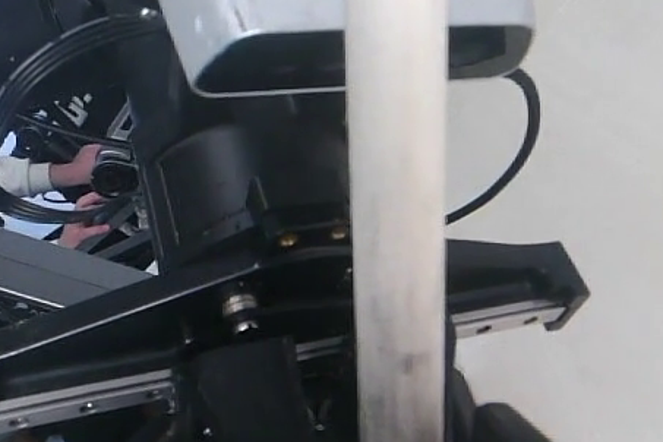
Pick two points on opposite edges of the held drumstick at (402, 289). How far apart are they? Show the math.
True size ~ 1.3 cm
Edges: (353, 289), (445, 289)
Size in pixels = 445 - 353 = 92 px
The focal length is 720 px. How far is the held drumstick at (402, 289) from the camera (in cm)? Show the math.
Depth = focal length * true size / size in pixels = 720 * 1.3 / 92 = 10.2 cm
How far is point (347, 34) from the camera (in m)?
0.095
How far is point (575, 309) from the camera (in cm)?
18.8
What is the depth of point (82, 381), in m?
0.153
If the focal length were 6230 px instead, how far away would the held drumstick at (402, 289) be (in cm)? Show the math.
Depth = focal length * true size / size in pixels = 6230 * 1.3 / 92 = 88.0 cm
